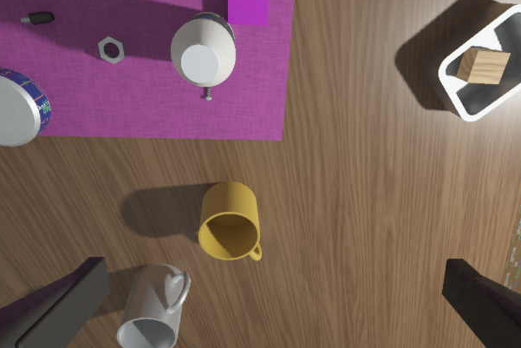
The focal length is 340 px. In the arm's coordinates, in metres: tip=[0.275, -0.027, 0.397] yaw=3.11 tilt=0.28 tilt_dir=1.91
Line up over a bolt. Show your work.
Bolt: pixel (208, 94)
Going straight down, the gripper lands at: (242, 59)
Gap right in the picture ≈ -0.044 m
Gap up in the picture ≈ -0.039 m
Picture right, in the arm's axes = (cos(yaw), sin(yaw)) = (cos(3.11), sin(3.11)) = (-1.000, 0.032)
Picture up, in the arm's axes = (-sin(yaw), cos(yaw)) = (-0.032, -1.000)
Move = gap right × picture right + gap up × picture up = -0.044 × (-1.000, 0.032) + (-0.039) × (-0.032, -1.000) = (0.045, 0.038) m
New position = tip + move = (0.275, -0.027) + (0.045, 0.038) = (0.320, 0.011) m
Distance to move = √(0.045² + 0.038²) = 0.059 m
Lined up already (within 0.02 m)? 0.059 ≥ 0.02, so no
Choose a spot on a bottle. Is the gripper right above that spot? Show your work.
Bottle: pixel (202, 54)
Going straight down, the gripper lands at: (242, 59)
Gap right in the picture ≈ -0.035 m
Gap up in the picture ≈ 0.030 m
Picture right, in the arm's axes = (cos(yaw), sin(yaw)) = (cos(3.11), sin(3.11)) = (-1.000, 0.032)
Picture up, in the arm's axes = (-sin(yaw), cos(yaw)) = (-0.032, -1.000)
Move = gap right × picture right + gap up × picture up = -0.035 × (-1.000, 0.032) + 0.030 × (-0.032, -1.000) = (0.034, -0.031) m
New position = tip + move = (0.275, -0.027) + (0.034, -0.031) = (0.309, -0.058) m
Distance to move = √(0.034² + (-0.031)²) = 0.046 m
Lined up (within 0.02 m)? 0.046 ≥ 0.02, so no
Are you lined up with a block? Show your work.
Block: pixel (248, 7)
Going straight down, the gripper lands at: (242, 59)
Gap right in the picture ≈ 0.008 m
Gap up in the picture ≈ 0.057 m
Picture right, in the arm's axes = (cos(yaw), sin(yaw)) = (cos(3.11), sin(3.11)) = (-1.000, 0.032)
Picture up, in the arm's axes = (-sin(yaw), cos(yaw)) = (-0.032, -1.000)
Move = gap right × picture right + gap up × picture up = 0.008 × (-1.000, 0.032) + 0.057 × (-0.032, -1.000) = (-0.010, -0.057) m
New position = tip + move = (0.275, -0.027) + (-0.010, -0.057) = (0.265, -0.084) m
Distance to move = √((-0.010)² + (-0.057)²) = 0.058 m
Lined up (within 0.02 m)? 0.058 ≥ 0.02, so no
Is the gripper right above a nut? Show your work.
Nut: pixel (106, 52)
Going straight down, the gripper lands at: (242, 59)
Gap right in the picture ≈ -0.152 m
Gap up in the picture ≈ 0.012 m
Picture right, in the arm's axes = (cos(yaw), sin(yaw)) = (cos(3.11), sin(3.11)) = (-1.000, 0.032)
Picture up, in the arm's axes = (-sin(yaw), cos(yaw)) = (-0.032, -1.000)
Move = gap right × picture right + gap up × picture up = -0.152 × (-1.000, 0.032) + 0.012 × (-0.032, -1.000) = (0.152, -0.017) m
New position = tip + move = (0.275, -0.027) + (0.152, -0.017) = (0.427, -0.044) m
Distance to move = √(0.152² + (-0.017)²) = 0.153 m
Lined up (within 0.02 m)? 0.153 ≥ 0.02, so no
